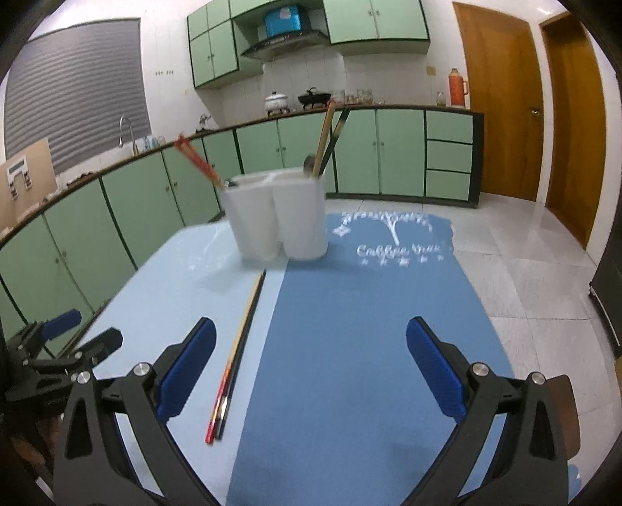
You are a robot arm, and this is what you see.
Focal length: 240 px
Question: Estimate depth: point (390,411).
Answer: Roughly 15.5cm from the viewpoint.

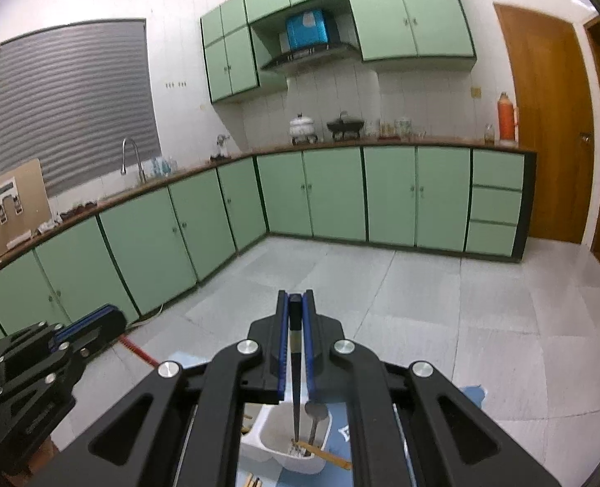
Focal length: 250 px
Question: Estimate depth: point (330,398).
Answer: Roughly 6.9cm from the viewpoint.

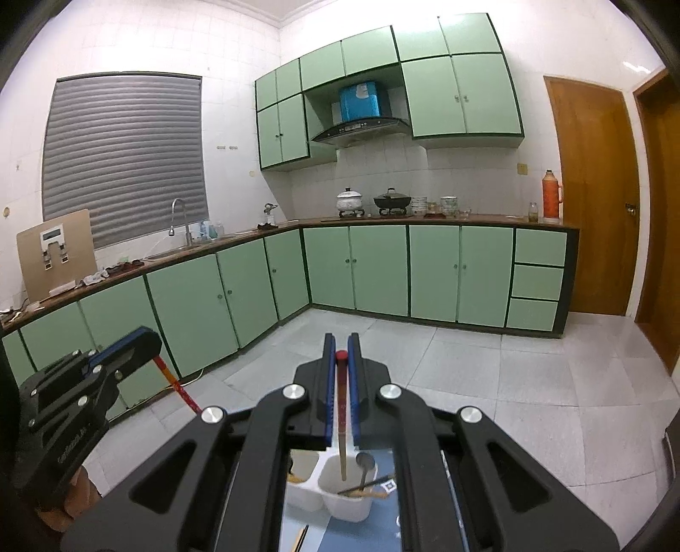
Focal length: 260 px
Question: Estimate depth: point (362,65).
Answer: Roughly 152.7cm from the viewpoint.

